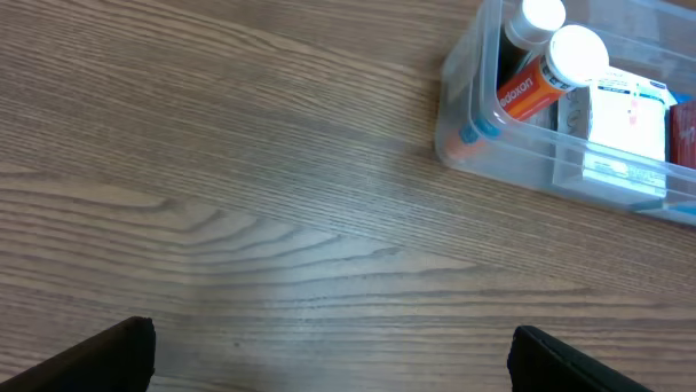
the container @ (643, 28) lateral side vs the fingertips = Right.
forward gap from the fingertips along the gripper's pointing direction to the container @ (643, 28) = 24.8 cm.
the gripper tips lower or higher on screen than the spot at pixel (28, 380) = Higher.
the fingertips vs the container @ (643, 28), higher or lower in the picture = Lower.
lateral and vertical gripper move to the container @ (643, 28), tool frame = Right 24.3 cm and up 7.1 cm.
